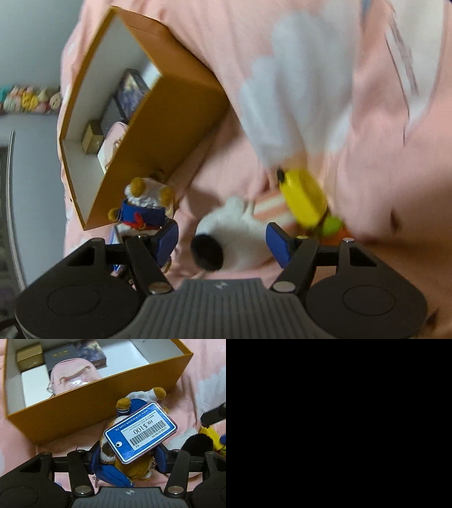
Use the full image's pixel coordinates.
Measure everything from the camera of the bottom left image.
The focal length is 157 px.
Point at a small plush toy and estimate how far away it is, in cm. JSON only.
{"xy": [135, 465], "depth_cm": 12.8}
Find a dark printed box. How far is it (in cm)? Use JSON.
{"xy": [91, 350], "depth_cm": 32.6}
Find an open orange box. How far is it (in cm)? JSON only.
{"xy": [91, 405], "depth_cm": 20.7}
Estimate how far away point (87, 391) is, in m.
0.178
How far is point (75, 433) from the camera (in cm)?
24.6
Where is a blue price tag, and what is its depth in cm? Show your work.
Position in the image: (141, 433)
Endpoints: (113, 449), (167, 414)
Apparent span = √((167 − 113)² + (449 − 414)²) = 64 px
True span ≈ 5.4 cm
Depth = focal length × true span / apparent span = 157 × 5.4 / 64 = 13.2 cm
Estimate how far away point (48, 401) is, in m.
0.154
